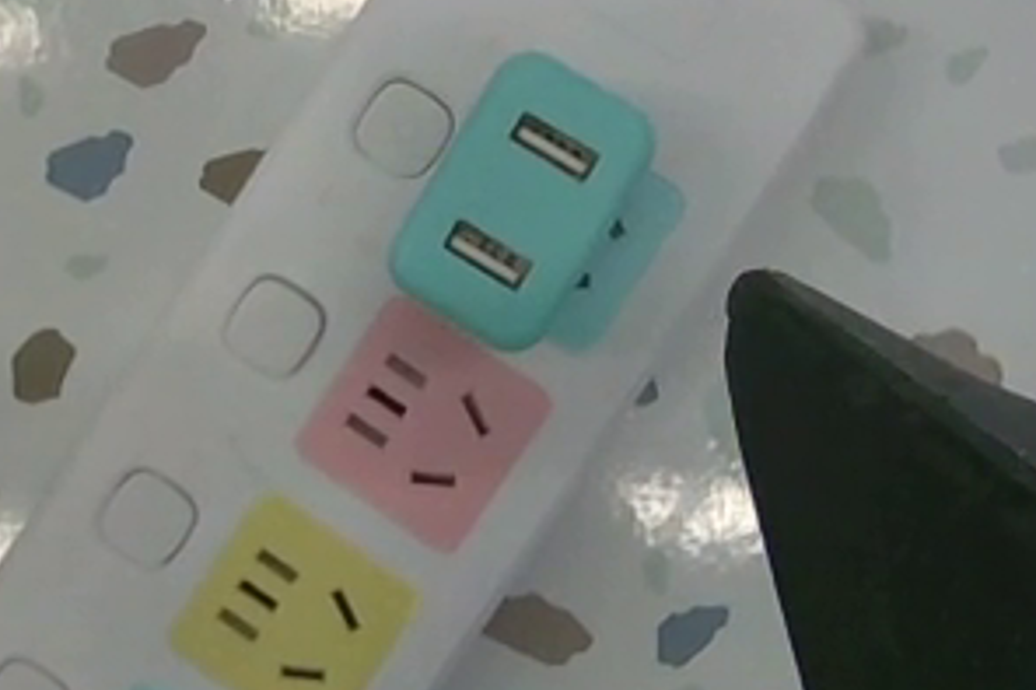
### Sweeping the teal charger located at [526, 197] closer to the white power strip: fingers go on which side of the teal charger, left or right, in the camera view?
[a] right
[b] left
a

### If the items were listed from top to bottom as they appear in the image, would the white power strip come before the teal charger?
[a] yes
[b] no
b

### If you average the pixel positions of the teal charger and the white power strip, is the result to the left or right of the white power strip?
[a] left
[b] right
b

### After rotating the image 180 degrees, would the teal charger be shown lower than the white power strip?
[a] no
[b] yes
b

